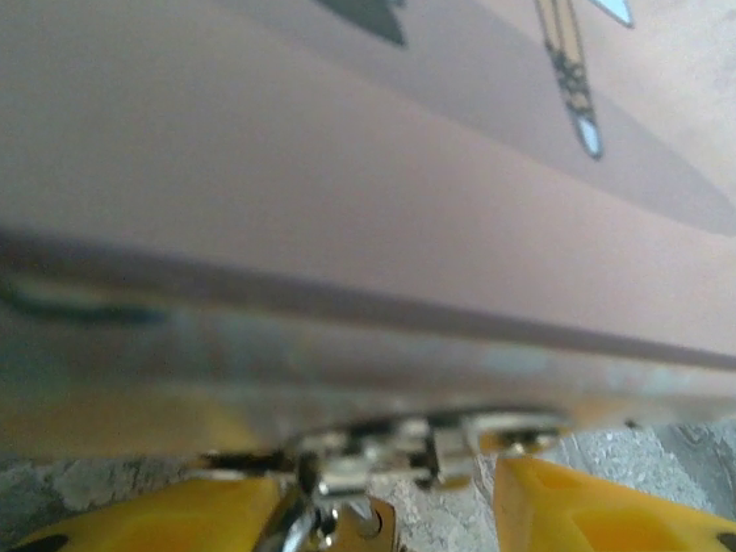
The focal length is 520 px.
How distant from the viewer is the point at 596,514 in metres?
0.067

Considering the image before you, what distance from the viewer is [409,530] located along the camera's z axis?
11.9 centimetres

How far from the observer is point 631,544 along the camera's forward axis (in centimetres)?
6.7

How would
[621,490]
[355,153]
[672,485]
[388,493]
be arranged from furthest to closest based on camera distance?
1. [672,485]
2. [388,493]
3. [621,490]
4. [355,153]

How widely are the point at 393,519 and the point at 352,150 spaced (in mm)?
77

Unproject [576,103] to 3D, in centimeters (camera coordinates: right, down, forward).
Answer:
(1.8, -1.5, 4.3)

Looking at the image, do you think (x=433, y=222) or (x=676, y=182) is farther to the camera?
(x=676, y=182)

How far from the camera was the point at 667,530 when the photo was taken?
0.061 metres

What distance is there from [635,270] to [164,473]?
0.086 metres

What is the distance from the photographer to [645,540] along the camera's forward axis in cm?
6.4

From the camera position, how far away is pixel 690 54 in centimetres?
7.3

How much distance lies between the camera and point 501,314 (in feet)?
0.099

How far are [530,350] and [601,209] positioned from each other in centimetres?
1.5

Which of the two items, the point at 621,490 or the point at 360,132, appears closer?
the point at 360,132

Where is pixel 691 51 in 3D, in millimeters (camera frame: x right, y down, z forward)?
(47, -33, 74)

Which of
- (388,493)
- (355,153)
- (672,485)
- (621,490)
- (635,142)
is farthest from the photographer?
(672,485)

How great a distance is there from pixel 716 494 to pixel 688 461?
0.083ft

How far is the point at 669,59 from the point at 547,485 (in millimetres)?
61

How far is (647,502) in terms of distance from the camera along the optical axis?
6.8 cm

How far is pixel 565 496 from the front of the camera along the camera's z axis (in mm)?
71

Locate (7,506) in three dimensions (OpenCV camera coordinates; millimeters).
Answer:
(-55, 35, 78)

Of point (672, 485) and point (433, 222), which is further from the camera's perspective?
point (672, 485)

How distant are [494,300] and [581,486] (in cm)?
5.8
